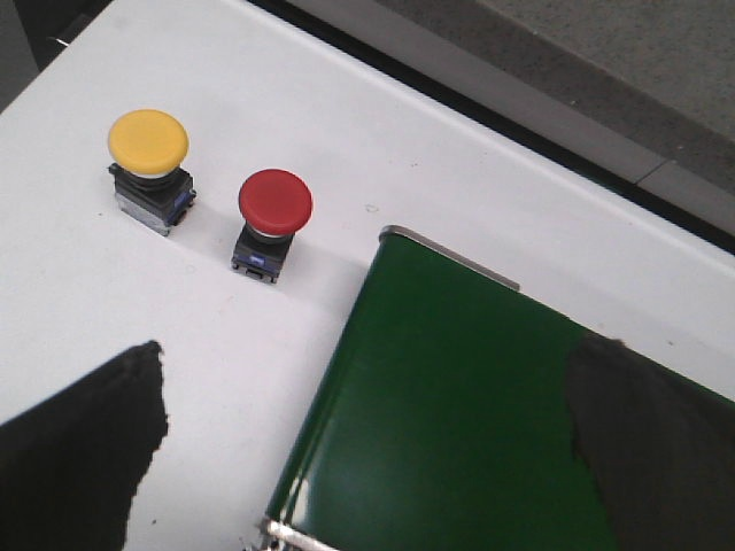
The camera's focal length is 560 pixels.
From the lens, the spot at pixel (149, 18) is about 40.7 centimetres away.
From where the picture was taken, the spot at pixel (447, 413) is about 27.4 centimetres away.
The camera is separated from the spot at pixel (35, 229) by 32.8 centimetres.
Between the spot at pixel (526, 493) and the spot at pixel (229, 214), the one closer to the camera is the spot at pixel (526, 493).
The spot at pixel (588, 494) sits 27.6 centimetres from the camera.
The 3D distance between the spot at pixel (35, 229) and the spot at pixel (447, 413) comes to 25.4 centimetres.
Judging by eye, the spot at pixel (402, 403) is 27.1 centimetres from the camera.
The spot at pixel (149, 18) and the spot at pixel (588, 494) are 40.9 centimetres apart.
